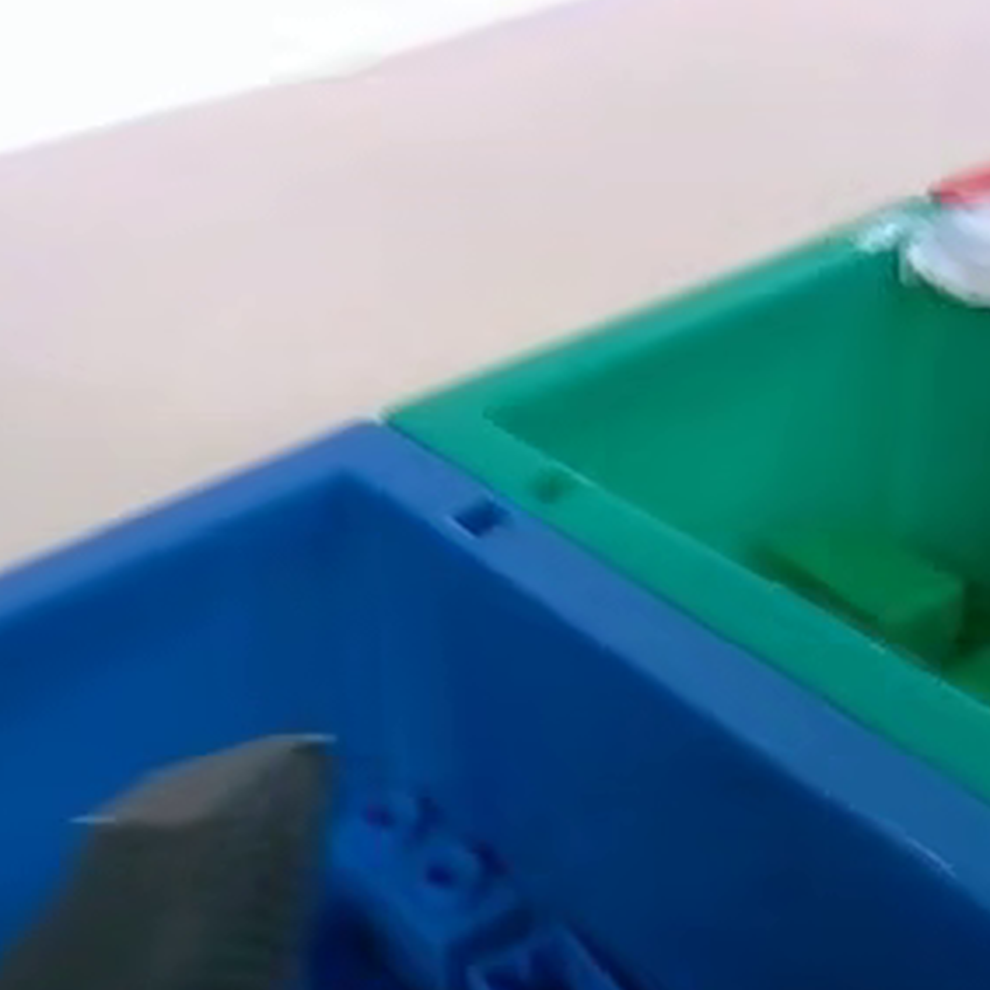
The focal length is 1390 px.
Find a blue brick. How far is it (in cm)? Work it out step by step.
Pixel: (432, 893)
Opposite edges: (374, 937), (468, 843)
Size in the image = √((468 − 374)² + (937 − 843)²) = 133 px
Actual size ≈ 1.9 cm
Distance from the camera = focal length × actual size ÷ size in the image = 1390 × 1.9 ÷ 133 = 19.9 cm
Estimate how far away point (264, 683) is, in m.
0.195
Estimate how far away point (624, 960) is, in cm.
18.7
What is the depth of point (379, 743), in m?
0.210
